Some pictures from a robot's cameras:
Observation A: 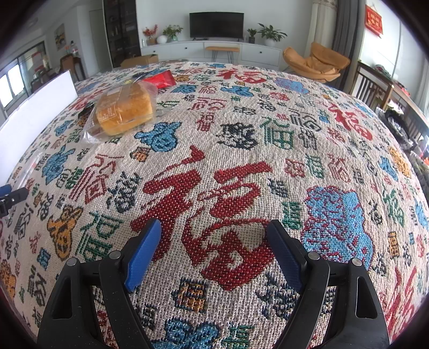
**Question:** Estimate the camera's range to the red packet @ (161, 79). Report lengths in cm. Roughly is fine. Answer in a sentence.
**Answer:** That's 26 cm.

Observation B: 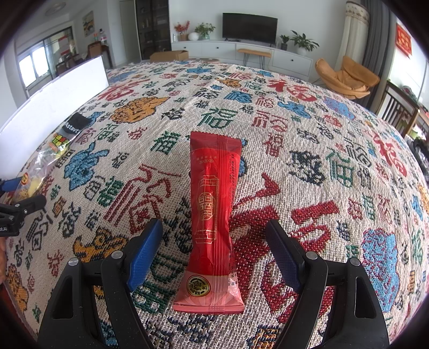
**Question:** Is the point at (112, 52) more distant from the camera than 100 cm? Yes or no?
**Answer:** yes

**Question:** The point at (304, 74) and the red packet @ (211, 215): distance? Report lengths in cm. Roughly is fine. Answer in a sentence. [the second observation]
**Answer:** I'd say 269 cm.

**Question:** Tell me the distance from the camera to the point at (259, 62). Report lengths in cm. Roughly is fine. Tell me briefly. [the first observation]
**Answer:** 198 cm from the camera.

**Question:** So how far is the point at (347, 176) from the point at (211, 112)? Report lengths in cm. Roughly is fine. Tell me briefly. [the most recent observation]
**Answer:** Straight line: 19 cm.

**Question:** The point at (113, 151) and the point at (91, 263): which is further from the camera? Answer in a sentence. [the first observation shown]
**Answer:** It's the point at (113, 151).

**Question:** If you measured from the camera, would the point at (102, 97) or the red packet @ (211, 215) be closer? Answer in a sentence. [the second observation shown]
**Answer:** The closer one is the red packet @ (211, 215).

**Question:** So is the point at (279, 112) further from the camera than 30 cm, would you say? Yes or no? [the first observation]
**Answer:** no

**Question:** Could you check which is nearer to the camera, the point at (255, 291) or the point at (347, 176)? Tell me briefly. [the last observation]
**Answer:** The point at (255, 291), it seems.

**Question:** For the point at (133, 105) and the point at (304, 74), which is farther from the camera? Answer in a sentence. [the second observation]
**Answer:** I'd go with the point at (304, 74).

